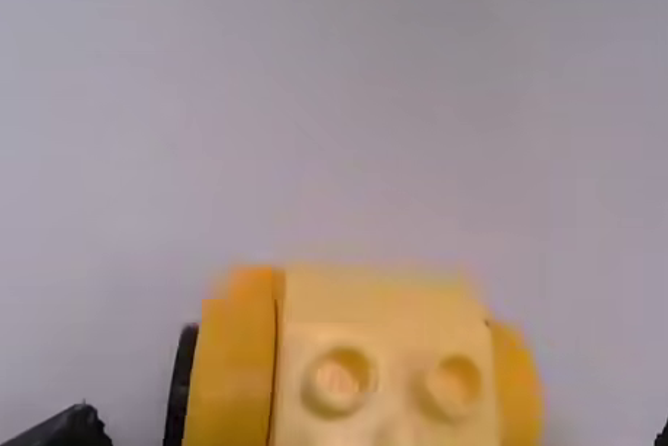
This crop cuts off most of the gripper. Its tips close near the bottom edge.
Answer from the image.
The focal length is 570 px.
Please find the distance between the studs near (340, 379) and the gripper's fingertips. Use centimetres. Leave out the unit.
2.3
